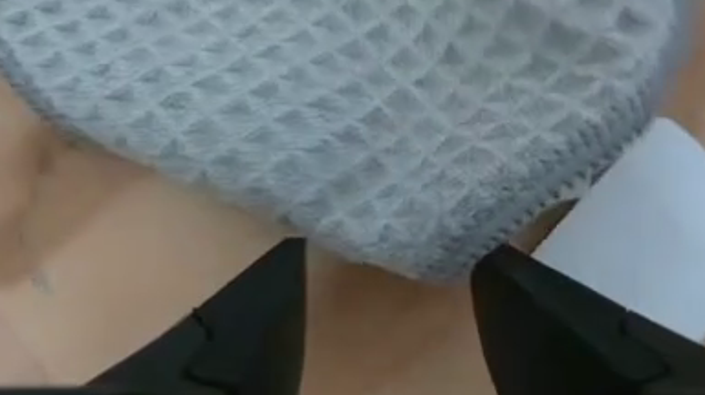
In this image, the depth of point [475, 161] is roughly 0.109 m.
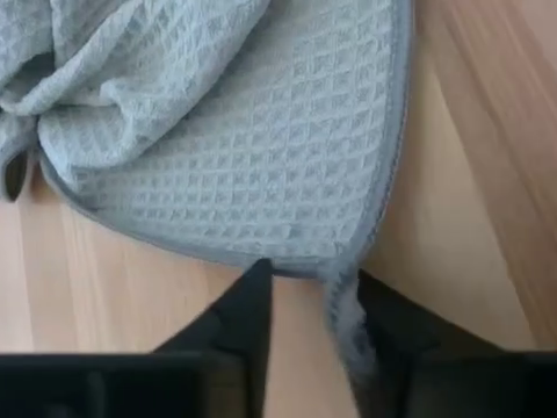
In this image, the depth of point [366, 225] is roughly 0.103 m.
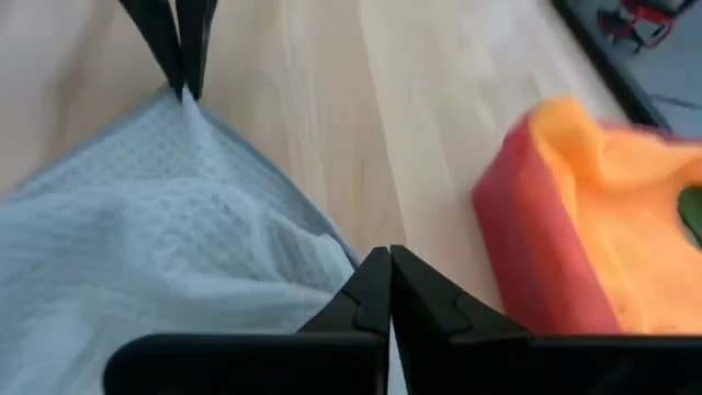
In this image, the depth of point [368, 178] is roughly 0.228 m.
